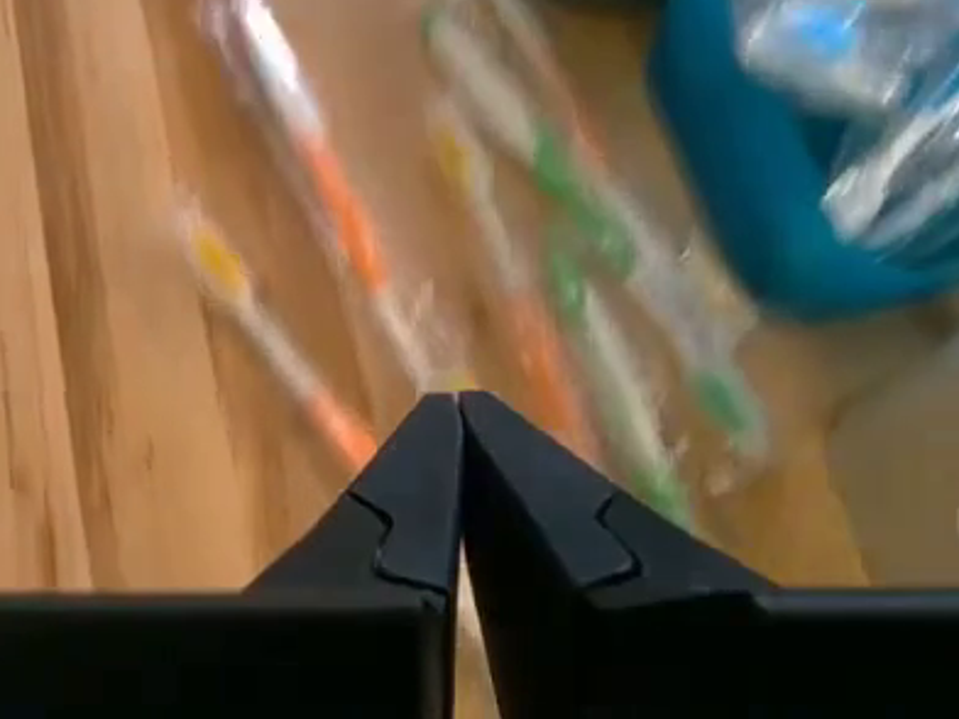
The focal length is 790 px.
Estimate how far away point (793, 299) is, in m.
0.235
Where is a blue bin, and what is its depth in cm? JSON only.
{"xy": [754, 147], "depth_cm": 22.2}
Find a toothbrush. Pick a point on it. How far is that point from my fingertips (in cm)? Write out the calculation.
Where the fingertips would meet: at (469, 417), depth ≈ 10.9 cm
Toothbrush: at (639, 260), depth ≈ 25.0 cm
Ahead = object depth - fingertip depth = 25.0 - 10.9 = 14.1 cm
Right of the fingertips ≈ 6.8 cm
Down from the fingertips ≈ -2.5 cm
Straight-line distance = sqrt(ahead^2 + right^2 + down^2) = sqrt(14.1^2 + 6.8^2 + (-2.5)^2) = 15.9 cm
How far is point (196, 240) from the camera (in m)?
0.252
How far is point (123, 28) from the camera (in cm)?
28.2
